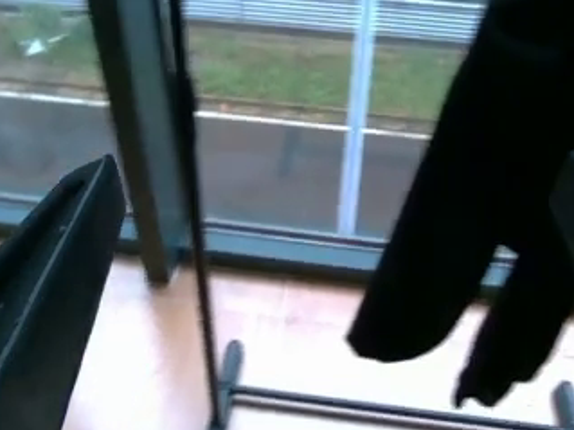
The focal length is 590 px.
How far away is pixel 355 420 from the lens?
1.295 m

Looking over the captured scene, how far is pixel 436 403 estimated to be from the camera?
131.0 cm

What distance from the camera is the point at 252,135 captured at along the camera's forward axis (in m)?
1.393

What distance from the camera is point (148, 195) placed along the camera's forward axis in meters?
1.360

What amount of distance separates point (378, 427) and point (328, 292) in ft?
1.244

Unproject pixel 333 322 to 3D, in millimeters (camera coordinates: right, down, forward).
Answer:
(119, 268, 1471)

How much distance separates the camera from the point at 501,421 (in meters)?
1.272

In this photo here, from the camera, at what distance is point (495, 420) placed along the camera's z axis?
1275 mm

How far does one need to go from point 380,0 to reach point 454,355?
2.734 ft

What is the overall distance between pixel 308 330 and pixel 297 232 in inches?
10.97

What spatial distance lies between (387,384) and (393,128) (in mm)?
584

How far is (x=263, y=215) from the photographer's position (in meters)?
1.571

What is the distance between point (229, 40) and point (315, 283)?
67.6cm

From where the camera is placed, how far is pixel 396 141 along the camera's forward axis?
1.316 metres

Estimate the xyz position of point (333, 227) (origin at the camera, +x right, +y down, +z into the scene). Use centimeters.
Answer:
(12.8, 3.1, 157.2)

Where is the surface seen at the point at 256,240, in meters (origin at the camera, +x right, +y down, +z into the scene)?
(-0.080, 0.066, 1.594)

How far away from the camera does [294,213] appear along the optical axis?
1553 mm

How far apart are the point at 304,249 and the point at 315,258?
4.1cm
